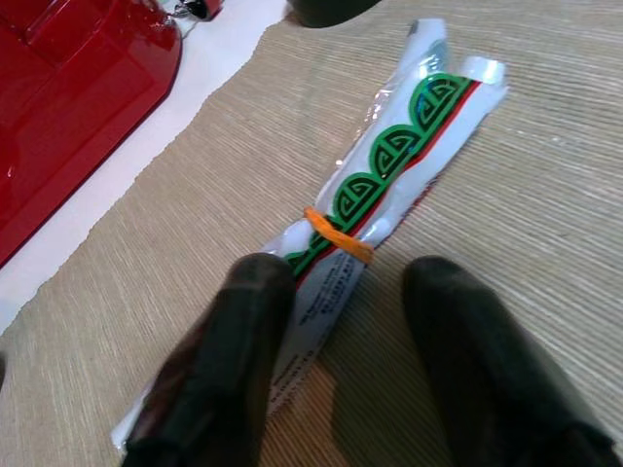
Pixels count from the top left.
Q: So how far is the spot at pixel x=354, y=43 from the packet near x=384, y=186, in cm? Number only.
A: 9
Q: Depth of the packet near x=384, y=186 from the viewer, in cm? Number only.
A: 11
Q: Estimate how far the spot at pixel x=18, y=424 lies from the spot at pixel x=75, y=105 in the physical scene. Use cm. Number only.
A: 17
